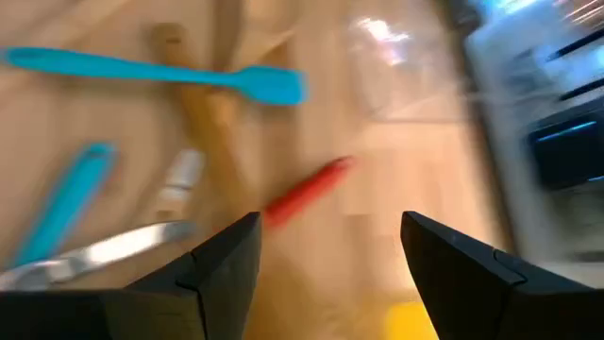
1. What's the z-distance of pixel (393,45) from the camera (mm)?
Looks like 415 millimetres.
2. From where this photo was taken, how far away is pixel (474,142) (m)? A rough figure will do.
It's about 0.45 metres away.
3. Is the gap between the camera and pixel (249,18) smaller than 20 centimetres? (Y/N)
N
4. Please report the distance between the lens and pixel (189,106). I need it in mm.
242 millimetres.
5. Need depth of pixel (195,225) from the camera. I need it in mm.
219 millimetres from the camera.
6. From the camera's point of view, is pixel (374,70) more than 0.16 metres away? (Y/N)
Y
